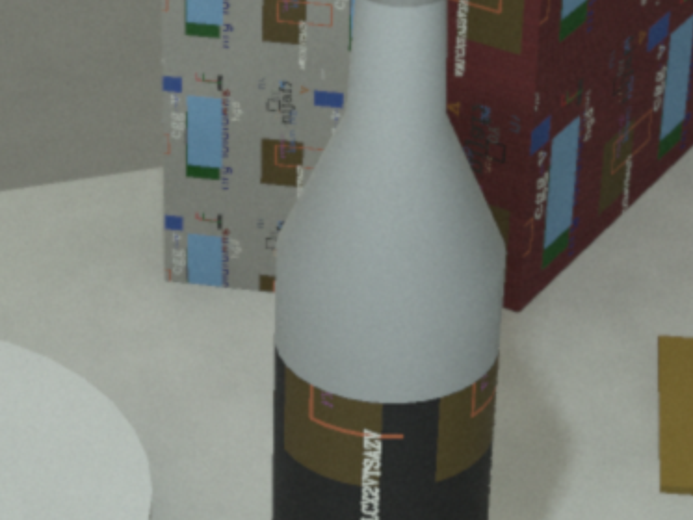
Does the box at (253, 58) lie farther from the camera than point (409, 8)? yes
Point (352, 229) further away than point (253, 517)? no
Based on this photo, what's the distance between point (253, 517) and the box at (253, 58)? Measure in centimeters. 20.0 centimetres
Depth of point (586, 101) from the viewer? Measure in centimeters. 124.4 centimetres
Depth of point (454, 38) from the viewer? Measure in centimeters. 120.2 centimetres
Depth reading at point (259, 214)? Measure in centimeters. 124.1 centimetres
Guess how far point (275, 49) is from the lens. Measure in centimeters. 119.6 centimetres
